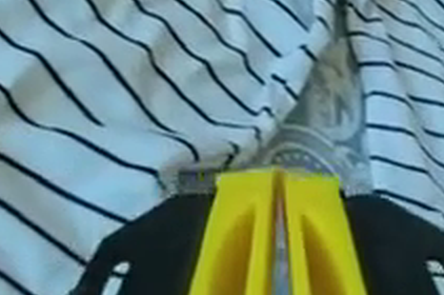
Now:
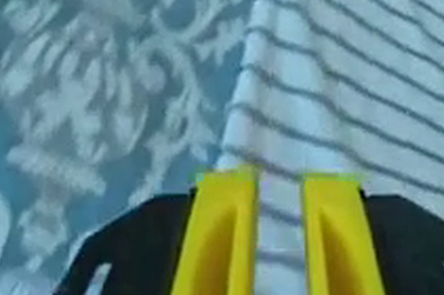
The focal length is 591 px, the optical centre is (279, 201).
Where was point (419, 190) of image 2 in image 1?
out of view
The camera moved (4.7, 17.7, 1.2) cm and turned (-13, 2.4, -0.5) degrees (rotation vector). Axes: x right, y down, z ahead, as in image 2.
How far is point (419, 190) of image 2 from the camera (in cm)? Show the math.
Same point in image 1: out of view, so can't triangulate
Depth by eye ≈ 51.1 cm
